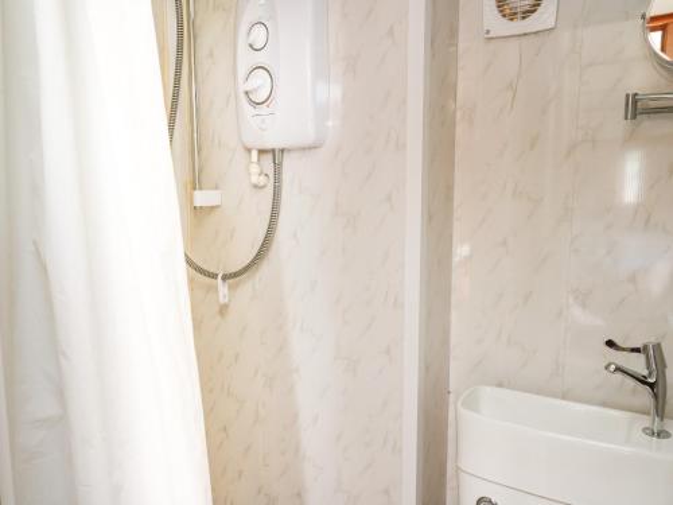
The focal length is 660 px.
physical length of the chrome faucet ... 136 mm
the shower temperature dial len ... 68 mm
farther from camera (the chrome faucet vs the shower temperature dial) ... The shower temperature dial
